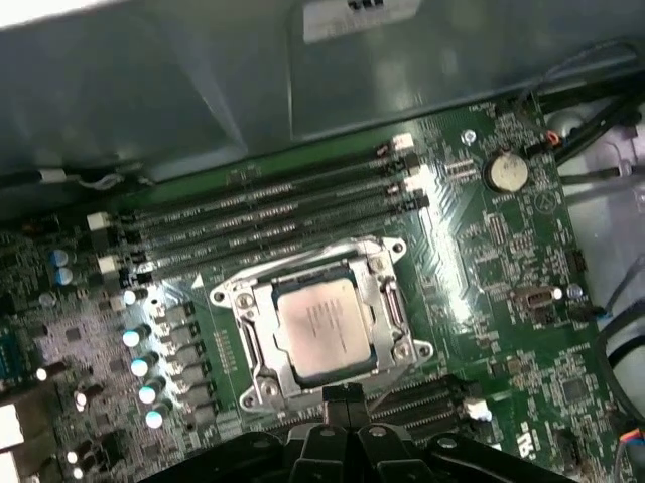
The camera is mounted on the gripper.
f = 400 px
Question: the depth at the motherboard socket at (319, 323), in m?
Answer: About 0.197 m.

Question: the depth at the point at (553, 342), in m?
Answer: About 0.213 m.

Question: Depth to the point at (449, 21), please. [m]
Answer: About 0.113 m.

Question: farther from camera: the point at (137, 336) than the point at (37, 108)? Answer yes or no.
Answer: Yes.

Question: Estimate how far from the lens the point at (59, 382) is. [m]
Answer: About 0.197 m.

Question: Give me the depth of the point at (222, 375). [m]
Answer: About 0.202 m.

